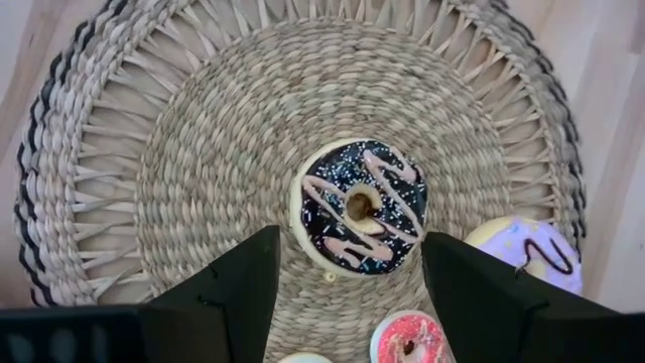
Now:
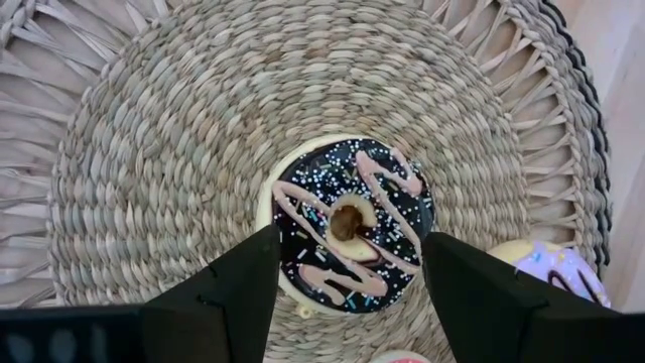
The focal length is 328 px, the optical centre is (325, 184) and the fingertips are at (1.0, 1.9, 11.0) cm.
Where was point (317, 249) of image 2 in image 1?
[338, 225]
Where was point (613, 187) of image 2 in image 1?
[585, 170]
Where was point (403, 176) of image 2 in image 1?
[400, 168]
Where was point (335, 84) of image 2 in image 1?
[344, 99]
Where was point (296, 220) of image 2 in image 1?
[321, 204]
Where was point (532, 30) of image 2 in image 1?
[505, 45]
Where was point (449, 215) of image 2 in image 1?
[444, 199]
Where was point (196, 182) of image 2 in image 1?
[241, 180]
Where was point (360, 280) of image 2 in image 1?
[371, 248]
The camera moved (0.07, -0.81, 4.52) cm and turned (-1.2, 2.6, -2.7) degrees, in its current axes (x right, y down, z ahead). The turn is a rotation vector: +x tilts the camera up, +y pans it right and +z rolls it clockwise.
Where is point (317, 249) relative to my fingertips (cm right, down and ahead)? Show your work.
Match in image 1: (338, 225)
Lens distortion: small
Corrected for the turn = (338, 225) rotated by (1.2, -2.6, 2.7) degrees = (321, 218)
Shift in y = 218 − 249 = -31 px
Pixels from centre = 218 − 184 = 34 px
Depth = (focal length × move down − pixels from centre × move ahead) ÷ shift = (328 × (-0.81) − 34 × 4.52) ÷ (-31) = (-265.68 − 153.68) ÷ (-31) = -419.36 ÷ (-31) = 13.5 cm
Right of the camera = (x − centre x) × depth ÷ focal length = (317 − 325) × 13.5 ÷ 328 = -0.3 cm
Down from the camera = (y − centre y) × depth ÷ focal length = (249 − 184) × 13.5 ÷ 328 = 2.7 cm
From the fingertips = (right, down, depth) − fingertips = (-0.3, 2.7, 13.5) − (1.0, 1.9, 11.0) = (-1.3, 0.8, 2.5) cm
Between the fingers? no
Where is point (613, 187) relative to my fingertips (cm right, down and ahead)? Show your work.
Match in image 1: (585, 170)
Lens distortion: small
Corrected for the turn = (585, 170) rotated by (1.2, -2.6, 2.7) degrees = (562, 175)
Shift in x = 562 − 613 = -51 px
Pixels from centre = 562 − 325 = 237 px
Depth = (focal length × move right − pixels from centre × move ahead) ÷ shift = (328 × 0.07 − 237 × 4.52) ÷ (-51) = (22.96 − 1071.24) ÷ (-51) = -1048.28 ÷ (-51) = 20.6 cm
Right of the camera ≈ 18.4 cm
Down from the camera ≈ 0.2 cm
From the fingertips = (right, down, depth) − fingertips = (18.4, 0.2, 20.6) − (1.0, 1.9, 11.0) = (17.4, -1.7, 9.6) cm
Between the fingers? no
